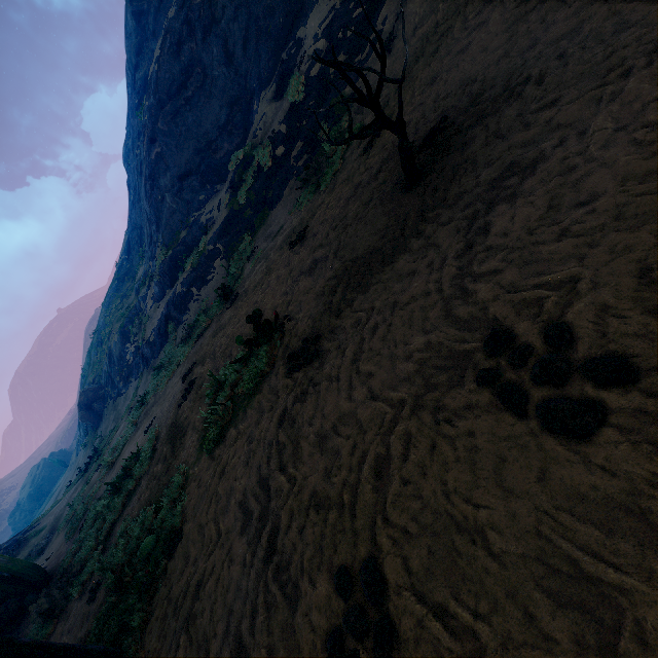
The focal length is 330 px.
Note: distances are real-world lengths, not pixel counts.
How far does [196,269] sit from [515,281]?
17.5m

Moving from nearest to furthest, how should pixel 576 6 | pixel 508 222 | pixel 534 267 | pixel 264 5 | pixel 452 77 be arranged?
pixel 534 267 < pixel 508 222 < pixel 576 6 < pixel 452 77 < pixel 264 5

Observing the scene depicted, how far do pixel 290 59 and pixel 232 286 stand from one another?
1053 centimetres

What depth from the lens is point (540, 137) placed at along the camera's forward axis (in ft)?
9.90

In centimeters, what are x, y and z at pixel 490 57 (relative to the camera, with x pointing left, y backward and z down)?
(-234, -476, -394)

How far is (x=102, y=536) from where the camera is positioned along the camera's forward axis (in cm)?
823

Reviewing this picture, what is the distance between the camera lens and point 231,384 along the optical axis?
6332 millimetres

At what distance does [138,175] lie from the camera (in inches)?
1258

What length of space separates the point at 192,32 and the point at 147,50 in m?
14.7

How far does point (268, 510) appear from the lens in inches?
130

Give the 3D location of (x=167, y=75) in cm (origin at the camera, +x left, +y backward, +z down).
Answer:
(1001, -2034, -1567)

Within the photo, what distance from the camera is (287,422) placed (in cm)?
394

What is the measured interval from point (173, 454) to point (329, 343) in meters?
5.33

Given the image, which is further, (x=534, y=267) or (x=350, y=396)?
(x=350, y=396)

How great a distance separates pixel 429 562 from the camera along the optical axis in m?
1.85

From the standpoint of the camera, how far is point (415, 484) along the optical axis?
7.07ft

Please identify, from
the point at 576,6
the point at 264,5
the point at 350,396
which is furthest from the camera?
the point at 264,5

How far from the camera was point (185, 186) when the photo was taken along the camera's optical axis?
20938mm

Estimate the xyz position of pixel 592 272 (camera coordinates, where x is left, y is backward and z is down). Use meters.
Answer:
(-1.56, -1.95, -0.33)

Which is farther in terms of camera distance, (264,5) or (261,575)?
(264,5)

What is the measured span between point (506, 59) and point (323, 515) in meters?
5.85

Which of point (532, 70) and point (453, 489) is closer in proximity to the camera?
point (453, 489)

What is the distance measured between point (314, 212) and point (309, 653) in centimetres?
846
